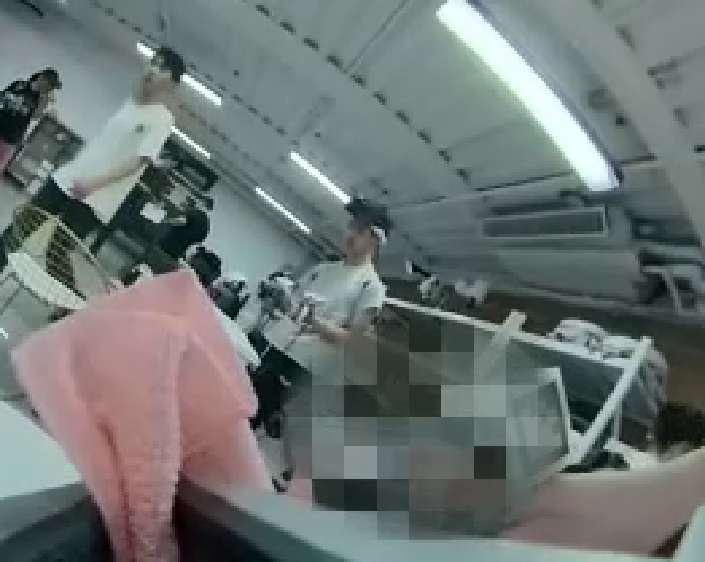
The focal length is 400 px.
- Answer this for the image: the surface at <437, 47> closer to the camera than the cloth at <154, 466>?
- nope
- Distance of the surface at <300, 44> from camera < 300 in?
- yep
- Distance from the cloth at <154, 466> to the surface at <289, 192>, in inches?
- 170.3 in
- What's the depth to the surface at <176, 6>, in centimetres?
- 315.5 cm
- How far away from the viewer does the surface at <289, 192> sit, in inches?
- 167.7 in
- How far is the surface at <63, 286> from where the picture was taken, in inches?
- 50.8 in
